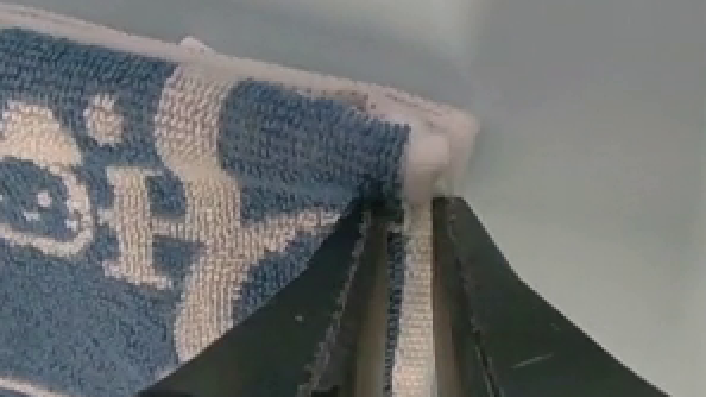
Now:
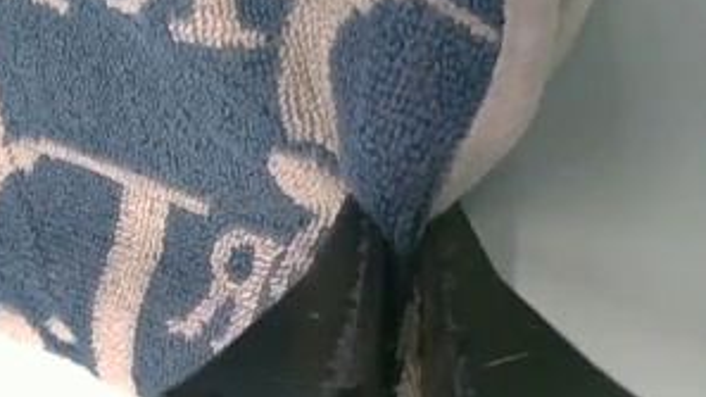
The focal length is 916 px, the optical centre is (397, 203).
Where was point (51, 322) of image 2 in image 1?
out of view
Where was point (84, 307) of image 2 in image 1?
out of view
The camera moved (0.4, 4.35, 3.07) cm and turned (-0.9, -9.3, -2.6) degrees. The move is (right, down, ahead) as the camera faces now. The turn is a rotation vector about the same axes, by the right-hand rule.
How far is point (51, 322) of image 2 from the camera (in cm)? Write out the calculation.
Match in image 1: out of view, so can't triangulate
Depth by eye: about 19.7 cm
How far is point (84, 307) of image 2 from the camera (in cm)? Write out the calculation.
Match in image 1: out of view, so can't triangulate
Depth by eye: about 19.2 cm
